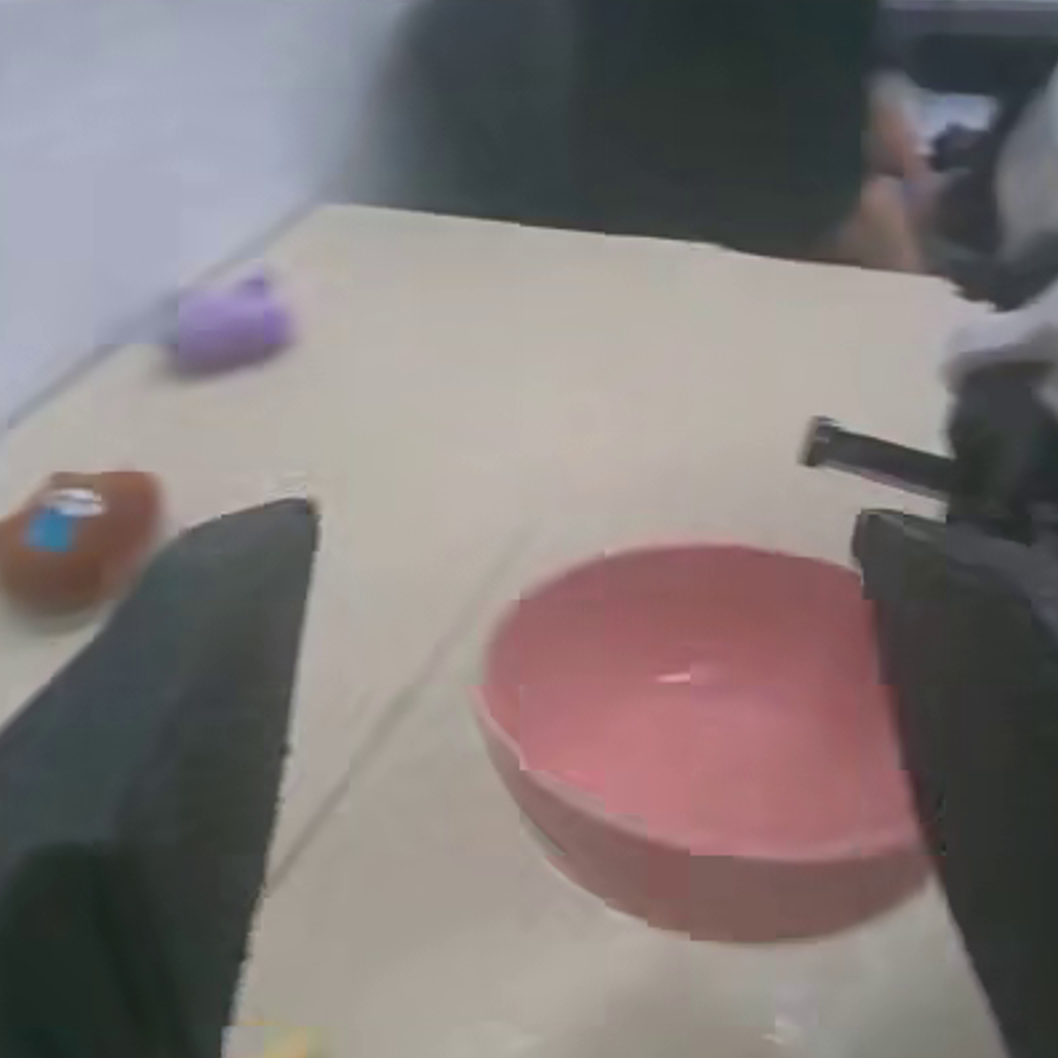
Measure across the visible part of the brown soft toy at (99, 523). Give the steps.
Actual size ≈ 9.7 cm
Endpoints: (6, 593), (156, 482)
Size in pixels = √((156 − 6)² + (593 − 482)²) = 187 px
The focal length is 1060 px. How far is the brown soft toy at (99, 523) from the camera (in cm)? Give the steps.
Distance = focal length × actual size / size in pixels = 1060 × 9.7 / 187 = 55.0 cm
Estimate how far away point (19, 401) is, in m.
0.735
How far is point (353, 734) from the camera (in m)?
0.484
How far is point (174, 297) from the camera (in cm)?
84.1
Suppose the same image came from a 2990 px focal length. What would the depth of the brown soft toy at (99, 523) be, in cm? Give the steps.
Distance = focal length × actual size / size in pixels = 2990 × 9.7 / 187 = 155.1 cm
